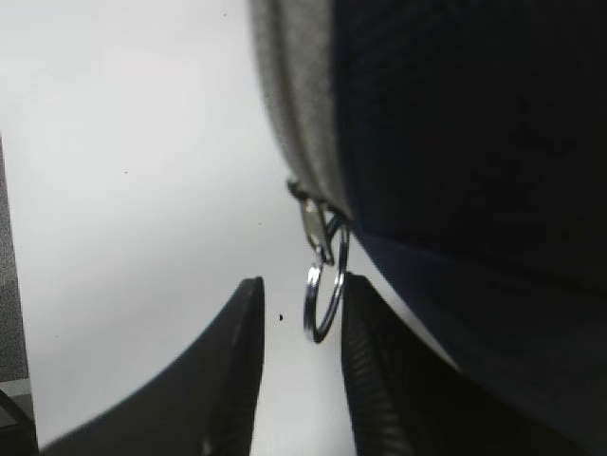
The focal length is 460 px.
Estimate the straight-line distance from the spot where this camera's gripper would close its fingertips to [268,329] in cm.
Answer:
6.1

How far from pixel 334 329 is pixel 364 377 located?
8.6 centimetres

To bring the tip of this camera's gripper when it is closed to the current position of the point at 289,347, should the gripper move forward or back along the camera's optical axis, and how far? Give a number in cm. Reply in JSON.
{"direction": "forward", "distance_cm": 5.1}

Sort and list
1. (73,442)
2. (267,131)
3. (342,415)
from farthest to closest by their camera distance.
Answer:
(267,131) > (342,415) > (73,442)

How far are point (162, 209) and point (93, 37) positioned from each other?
15.0cm

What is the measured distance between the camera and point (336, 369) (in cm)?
16.5

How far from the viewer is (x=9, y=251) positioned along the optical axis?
224mm

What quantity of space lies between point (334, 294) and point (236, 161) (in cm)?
8.3

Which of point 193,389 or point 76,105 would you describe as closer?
point 193,389

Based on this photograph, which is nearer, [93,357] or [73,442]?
[73,442]

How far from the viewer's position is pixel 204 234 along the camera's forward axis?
0.674 feet

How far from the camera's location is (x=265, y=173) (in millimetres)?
215

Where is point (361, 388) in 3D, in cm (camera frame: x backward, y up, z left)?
(-9.2, -3.5, -1.1)

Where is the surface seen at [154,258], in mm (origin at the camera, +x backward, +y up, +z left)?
(-204, -21, 66)

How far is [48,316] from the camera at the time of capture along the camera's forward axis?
201mm

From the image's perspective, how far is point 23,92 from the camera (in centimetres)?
28.3

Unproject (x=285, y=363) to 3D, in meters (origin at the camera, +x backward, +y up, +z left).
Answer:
(-0.169, -0.055, 0.007)

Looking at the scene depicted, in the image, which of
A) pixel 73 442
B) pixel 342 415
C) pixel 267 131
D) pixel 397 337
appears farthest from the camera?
pixel 267 131

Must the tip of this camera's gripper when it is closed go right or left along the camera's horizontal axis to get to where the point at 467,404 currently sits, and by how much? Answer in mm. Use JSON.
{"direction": "right", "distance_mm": 24}

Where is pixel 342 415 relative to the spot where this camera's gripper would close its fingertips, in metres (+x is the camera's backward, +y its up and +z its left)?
(-0.035, -0.043, -0.014)

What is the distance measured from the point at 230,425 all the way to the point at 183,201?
0.511 feet

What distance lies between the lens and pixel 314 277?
184 millimetres

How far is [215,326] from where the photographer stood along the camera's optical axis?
0.092 m

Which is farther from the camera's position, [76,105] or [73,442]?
[76,105]

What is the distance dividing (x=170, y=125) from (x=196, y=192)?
0.048 metres

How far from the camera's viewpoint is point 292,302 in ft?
0.596

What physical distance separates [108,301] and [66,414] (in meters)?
0.044
